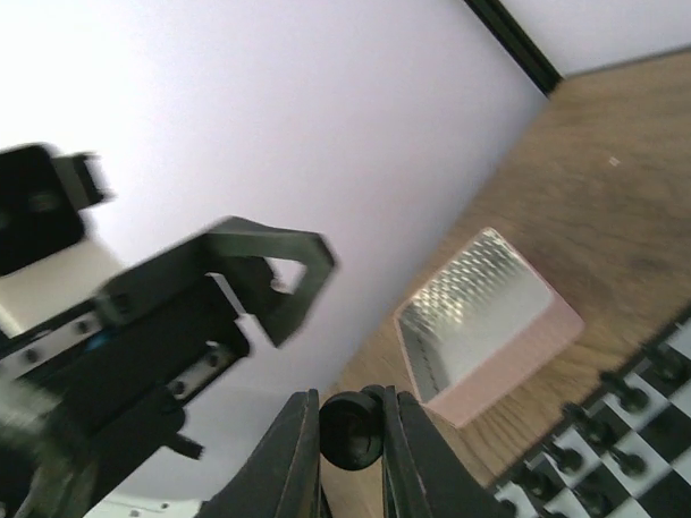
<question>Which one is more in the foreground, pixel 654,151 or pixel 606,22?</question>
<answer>Pixel 654,151</answer>
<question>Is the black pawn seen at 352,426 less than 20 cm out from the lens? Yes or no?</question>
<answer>Yes</answer>
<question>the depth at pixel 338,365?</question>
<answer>Approximately 78.5 cm</answer>
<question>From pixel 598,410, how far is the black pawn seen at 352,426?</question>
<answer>Approximately 32.7 cm</answer>
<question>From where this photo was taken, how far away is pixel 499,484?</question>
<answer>Approximately 36.9 cm</answer>
